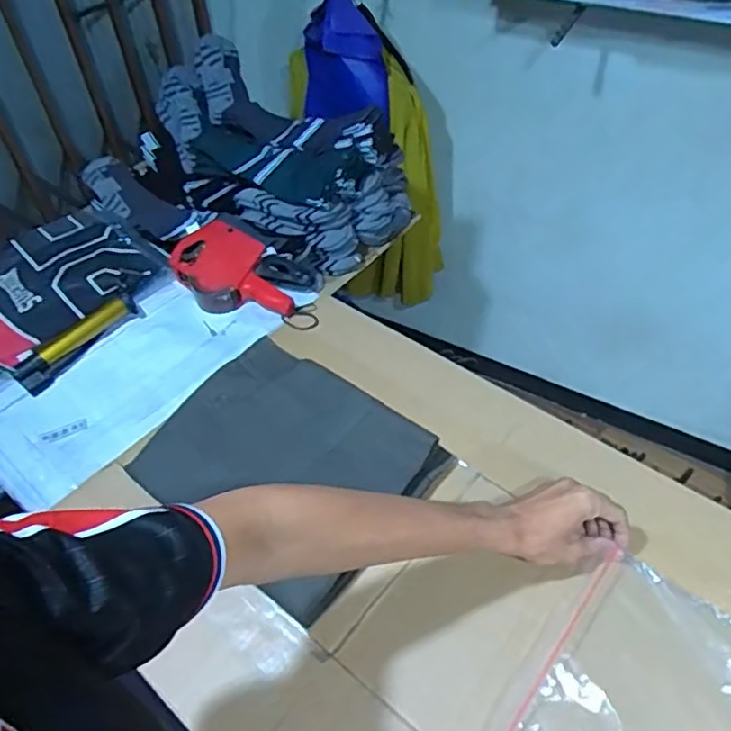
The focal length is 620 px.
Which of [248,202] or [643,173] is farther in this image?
[643,173]

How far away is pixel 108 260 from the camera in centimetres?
100.0

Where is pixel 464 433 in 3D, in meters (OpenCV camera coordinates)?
(0.120, 0.082, 0.747)

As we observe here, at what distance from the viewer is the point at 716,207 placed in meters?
1.619

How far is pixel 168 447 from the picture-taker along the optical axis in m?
0.751

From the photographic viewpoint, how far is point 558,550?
1.950 feet

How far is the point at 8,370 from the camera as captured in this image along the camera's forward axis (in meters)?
0.849

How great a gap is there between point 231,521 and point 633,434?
1.696m

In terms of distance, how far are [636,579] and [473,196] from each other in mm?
1453

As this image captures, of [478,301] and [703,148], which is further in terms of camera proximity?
[478,301]

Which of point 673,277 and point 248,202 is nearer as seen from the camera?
point 248,202

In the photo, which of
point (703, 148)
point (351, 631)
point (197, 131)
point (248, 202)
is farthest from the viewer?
point (703, 148)

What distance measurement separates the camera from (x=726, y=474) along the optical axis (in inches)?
70.06

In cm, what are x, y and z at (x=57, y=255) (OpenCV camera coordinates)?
(-50.8, -18.2, 101.9)

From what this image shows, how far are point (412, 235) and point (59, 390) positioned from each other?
1.253 m

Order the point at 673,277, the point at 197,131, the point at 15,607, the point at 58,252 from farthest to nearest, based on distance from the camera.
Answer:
the point at 673,277 → the point at 197,131 → the point at 58,252 → the point at 15,607

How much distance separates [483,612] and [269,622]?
0.212 m

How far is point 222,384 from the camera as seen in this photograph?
0.813m

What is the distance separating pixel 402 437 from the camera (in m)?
0.710

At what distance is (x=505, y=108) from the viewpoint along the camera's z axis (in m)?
1.711

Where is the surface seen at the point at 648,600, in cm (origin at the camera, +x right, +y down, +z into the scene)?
(27.5, 22.9, 60.0)

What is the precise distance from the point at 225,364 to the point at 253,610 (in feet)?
1.143

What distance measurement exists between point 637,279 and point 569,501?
139.4 centimetres
